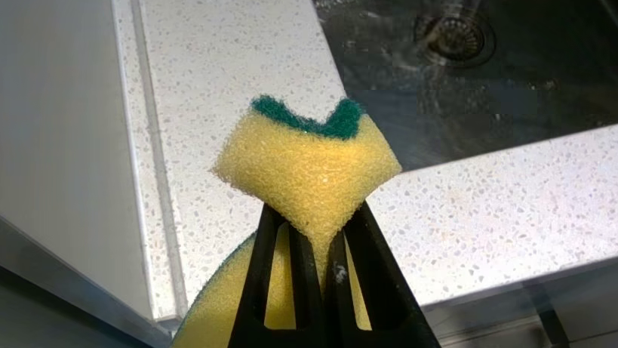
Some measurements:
- farther one between the point at (553,328) and the desk at (226,34): point at (553,328)
- the point at (8,237) distance to camera (inches): 5
- nearest to cam (the point at (230,91)|the point at (533,272)): point at (533,272)
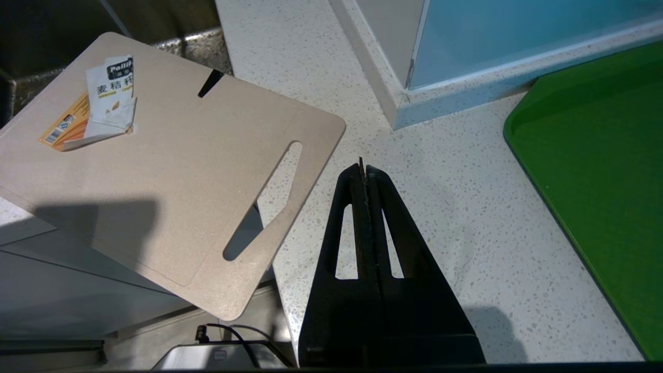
- farther one between the slot handle cutout at (262,202) and the point at (318,53): point at (318,53)
- the point at (74,281) distance to camera (inches): 22
- nearest to cam (the point at (31,53)|the point at (619,159)): point at (619,159)
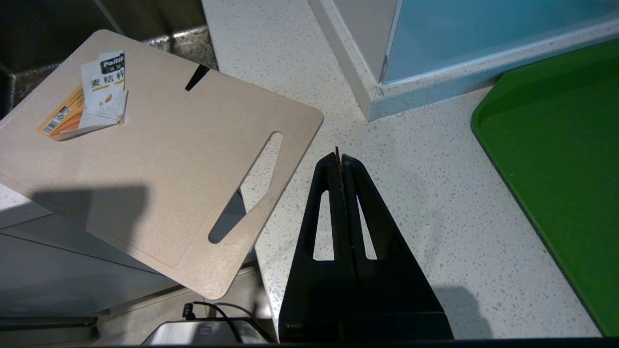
- farther one between the cutting board at (159,159) and the point at (511,295): cutting board at (159,159)
- the point at (544,100) distance to camera (inches): 15
